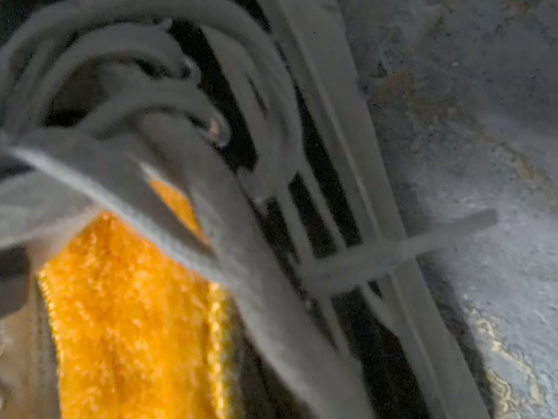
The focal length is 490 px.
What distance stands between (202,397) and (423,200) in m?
0.091

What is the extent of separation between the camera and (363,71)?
0.150m

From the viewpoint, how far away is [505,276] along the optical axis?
153mm

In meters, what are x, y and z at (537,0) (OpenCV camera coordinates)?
(0.066, -0.050, 0.136)

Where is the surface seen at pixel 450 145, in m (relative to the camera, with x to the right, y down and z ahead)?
(0.049, -0.017, 0.149)

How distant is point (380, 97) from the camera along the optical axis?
0.494 feet

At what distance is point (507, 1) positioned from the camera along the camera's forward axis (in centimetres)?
13.7

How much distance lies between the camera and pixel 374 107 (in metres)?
0.151

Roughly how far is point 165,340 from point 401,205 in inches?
3.39

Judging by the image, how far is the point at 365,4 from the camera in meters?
0.146

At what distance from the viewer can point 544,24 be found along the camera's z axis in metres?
0.137

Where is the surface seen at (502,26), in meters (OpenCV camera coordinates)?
(0.059, -0.046, 0.139)

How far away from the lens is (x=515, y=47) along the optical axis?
5.48 inches

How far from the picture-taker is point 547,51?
138 millimetres
